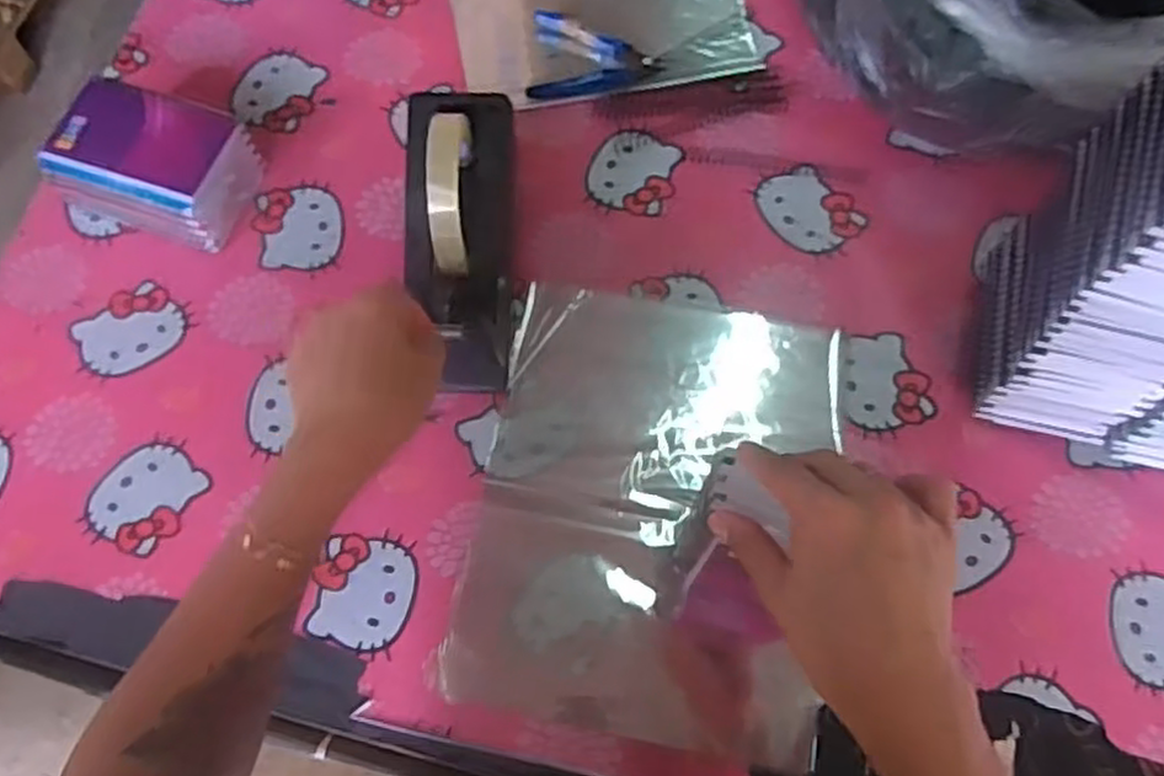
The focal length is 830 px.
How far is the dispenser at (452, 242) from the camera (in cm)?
59.6
